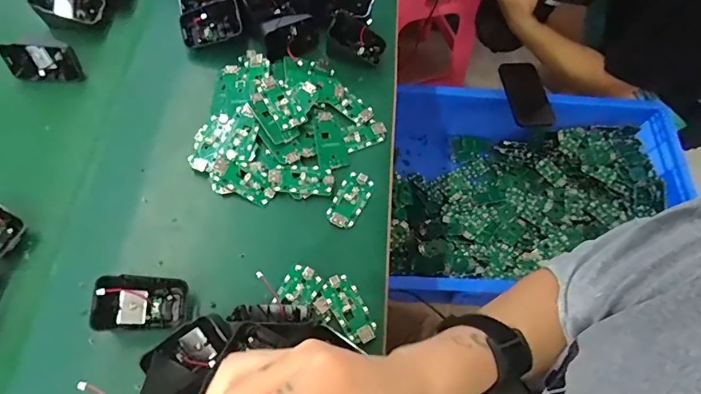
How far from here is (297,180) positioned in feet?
1.462

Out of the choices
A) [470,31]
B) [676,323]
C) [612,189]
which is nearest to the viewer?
[676,323]

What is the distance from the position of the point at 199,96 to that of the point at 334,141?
0.512 feet

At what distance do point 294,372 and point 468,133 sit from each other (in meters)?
0.787

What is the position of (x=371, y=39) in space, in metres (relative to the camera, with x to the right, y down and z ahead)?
(0.024, -0.184, 0.515)

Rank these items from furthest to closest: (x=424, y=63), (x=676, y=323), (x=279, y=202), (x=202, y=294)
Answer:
(x=424, y=63) > (x=279, y=202) > (x=202, y=294) > (x=676, y=323)

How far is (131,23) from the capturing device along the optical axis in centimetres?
52.7

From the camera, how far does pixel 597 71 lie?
3.103 ft

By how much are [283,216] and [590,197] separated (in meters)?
0.689

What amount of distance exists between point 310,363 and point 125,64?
1.402 feet

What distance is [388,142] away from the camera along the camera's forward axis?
0.488 meters

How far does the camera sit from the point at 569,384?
27.7 cm

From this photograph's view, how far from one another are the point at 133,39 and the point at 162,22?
3.9 cm

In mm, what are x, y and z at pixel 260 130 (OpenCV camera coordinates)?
(-93, -69, 454)

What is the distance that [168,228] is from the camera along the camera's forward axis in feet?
1.369

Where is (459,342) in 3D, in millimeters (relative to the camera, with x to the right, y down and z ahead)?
(77, 102, 309)

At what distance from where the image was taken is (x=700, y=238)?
0.223 m

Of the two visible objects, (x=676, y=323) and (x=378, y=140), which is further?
(x=378, y=140)

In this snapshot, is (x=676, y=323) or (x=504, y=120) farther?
(x=504, y=120)

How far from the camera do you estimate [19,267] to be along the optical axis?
0.397 meters

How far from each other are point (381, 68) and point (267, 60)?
0.134 meters

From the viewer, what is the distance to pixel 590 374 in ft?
0.861

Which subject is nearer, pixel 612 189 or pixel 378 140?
pixel 378 140
